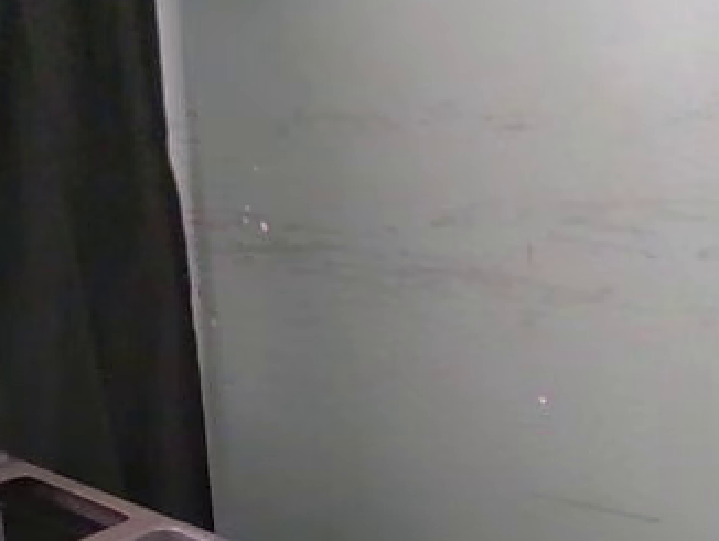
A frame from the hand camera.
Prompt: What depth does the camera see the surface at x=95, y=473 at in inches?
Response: 37.7 in

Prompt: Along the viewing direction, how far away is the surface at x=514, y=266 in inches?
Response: 29.2 in

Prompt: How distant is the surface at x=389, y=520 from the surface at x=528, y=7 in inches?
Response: 19.7 in

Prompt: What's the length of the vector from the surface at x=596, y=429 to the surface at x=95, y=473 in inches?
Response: 21.9 in

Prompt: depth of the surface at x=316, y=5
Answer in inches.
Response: 32.5 in

